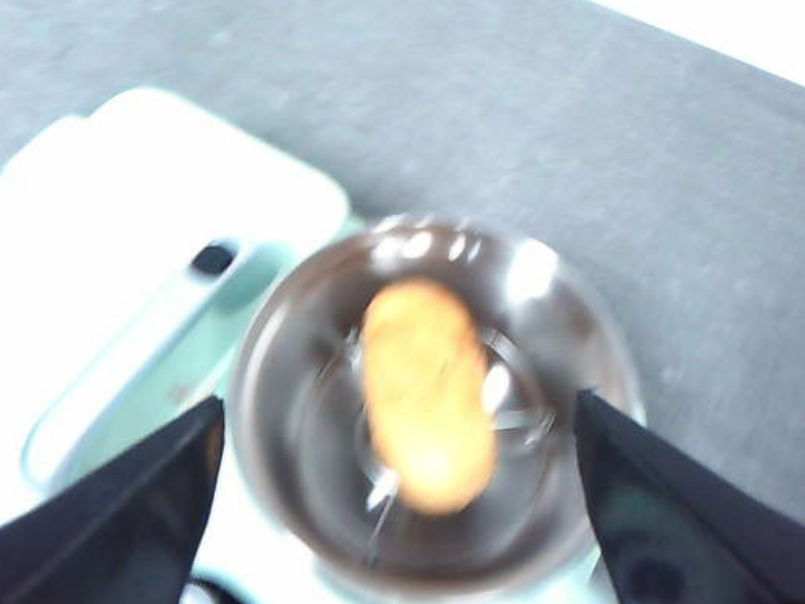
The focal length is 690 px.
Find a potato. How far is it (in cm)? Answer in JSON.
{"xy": [422, 352], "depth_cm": 27.6}
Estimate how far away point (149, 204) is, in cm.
36.0
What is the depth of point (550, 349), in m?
0.29
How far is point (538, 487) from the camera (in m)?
0.28
